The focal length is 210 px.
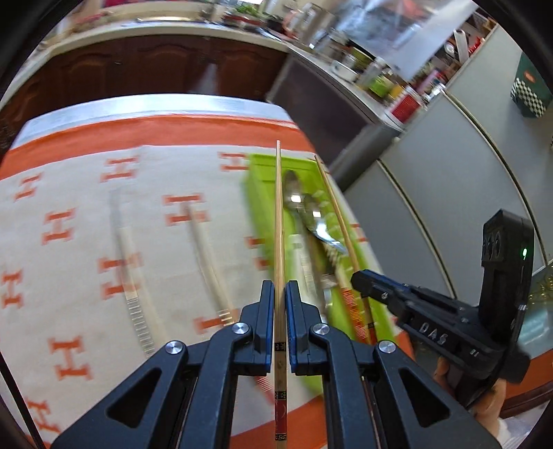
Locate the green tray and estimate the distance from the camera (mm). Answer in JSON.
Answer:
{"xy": [254, 193], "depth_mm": 261}

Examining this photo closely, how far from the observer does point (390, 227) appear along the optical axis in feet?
1.99

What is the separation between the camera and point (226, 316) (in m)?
0.20

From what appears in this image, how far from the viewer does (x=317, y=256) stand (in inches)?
10.75

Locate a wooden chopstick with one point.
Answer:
(278,221)

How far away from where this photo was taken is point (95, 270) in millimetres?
157

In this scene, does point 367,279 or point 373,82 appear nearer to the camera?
point 367,279

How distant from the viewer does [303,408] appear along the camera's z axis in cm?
17.3

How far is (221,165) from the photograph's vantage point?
0.963 feet

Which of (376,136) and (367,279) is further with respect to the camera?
(376,136)

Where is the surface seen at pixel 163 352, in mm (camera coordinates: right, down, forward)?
(-40, 42, 60)

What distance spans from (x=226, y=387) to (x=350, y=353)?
43 mm

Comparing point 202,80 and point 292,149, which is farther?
point 202,80

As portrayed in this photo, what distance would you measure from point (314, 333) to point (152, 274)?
0.579 feet

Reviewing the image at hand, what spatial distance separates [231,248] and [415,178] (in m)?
0.56

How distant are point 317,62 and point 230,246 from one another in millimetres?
870

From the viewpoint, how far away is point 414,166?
0.50m

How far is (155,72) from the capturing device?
57.3 cm

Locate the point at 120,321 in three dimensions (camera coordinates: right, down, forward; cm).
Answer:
(-14.7, 8.2, 14.8)
